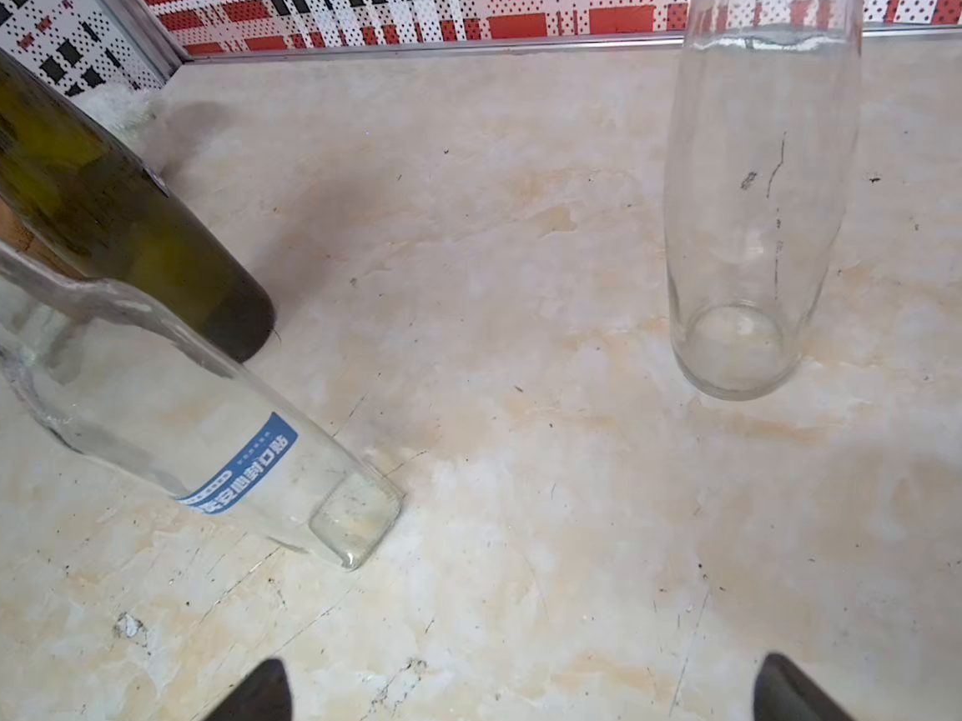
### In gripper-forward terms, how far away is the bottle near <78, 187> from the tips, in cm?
27.1 cm

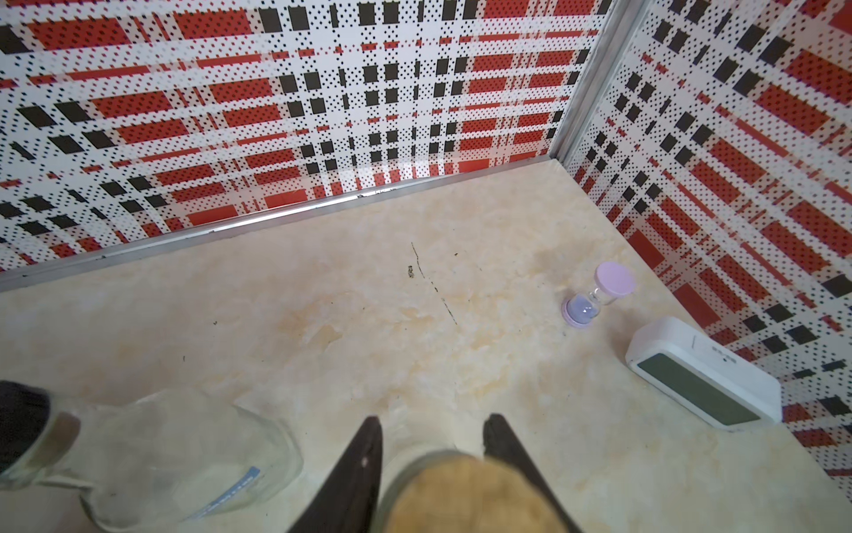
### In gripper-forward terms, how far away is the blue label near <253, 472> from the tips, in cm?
6.3 cm

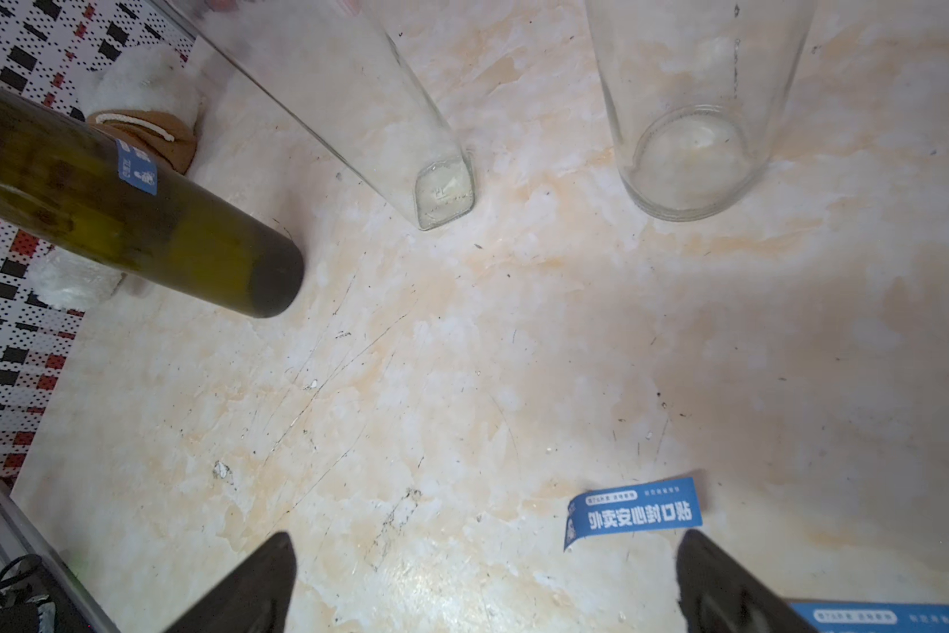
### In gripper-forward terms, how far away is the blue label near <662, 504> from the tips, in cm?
7.6 cm

